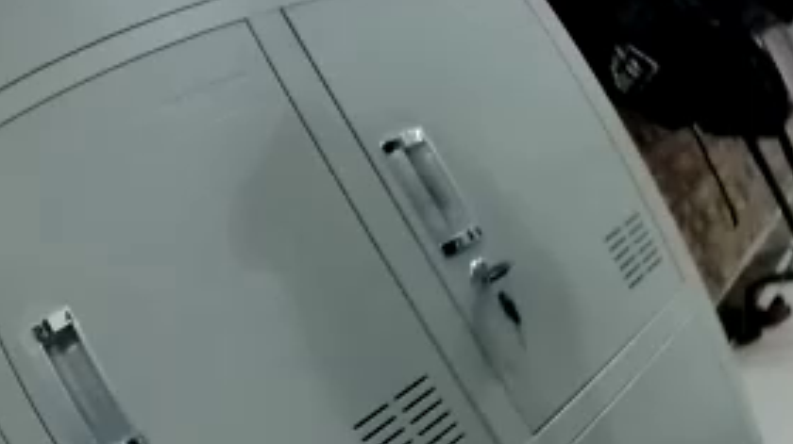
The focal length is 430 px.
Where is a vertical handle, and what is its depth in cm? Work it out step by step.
Pixel: (457, 224)
Endpoints: (400, 133), (466, 249)
Size in the image = √((466 - 400)² + (249 - 133)²) = 133 px
Actual size ≈ 10.9 cm
Distance = focal length × actual size / size in the image = 430 × 10.9 / 133 = 35.2 cm
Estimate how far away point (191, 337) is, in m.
0.26
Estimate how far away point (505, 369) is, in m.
0.34
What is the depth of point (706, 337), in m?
0.46
